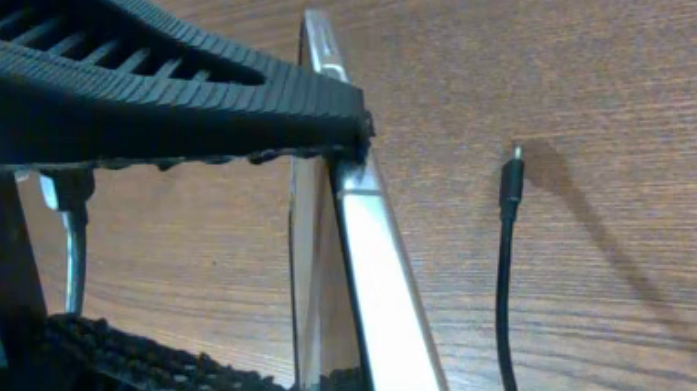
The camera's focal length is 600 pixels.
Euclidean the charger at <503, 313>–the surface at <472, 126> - 81 millimeters.
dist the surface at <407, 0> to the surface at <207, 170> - 169 millimeters.
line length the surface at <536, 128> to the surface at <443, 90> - 49 millimeters.
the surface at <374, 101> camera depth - 294 millimeters.
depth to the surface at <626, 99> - 217 millimeters.
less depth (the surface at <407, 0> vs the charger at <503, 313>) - The charger at <503, 313>.
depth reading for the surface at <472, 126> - 259 millimeters.
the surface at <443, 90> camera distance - 268 millimeters.
